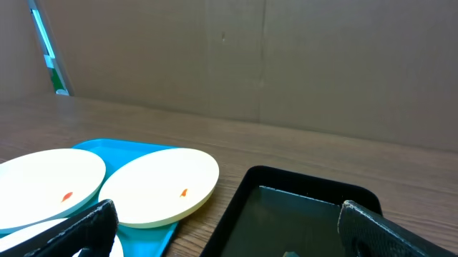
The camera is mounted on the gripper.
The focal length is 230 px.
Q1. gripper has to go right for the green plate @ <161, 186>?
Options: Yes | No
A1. No

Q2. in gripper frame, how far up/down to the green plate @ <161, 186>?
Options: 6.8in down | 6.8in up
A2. 6.8in down

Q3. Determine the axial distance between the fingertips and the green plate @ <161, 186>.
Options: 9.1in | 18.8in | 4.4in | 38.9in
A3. 9.1in

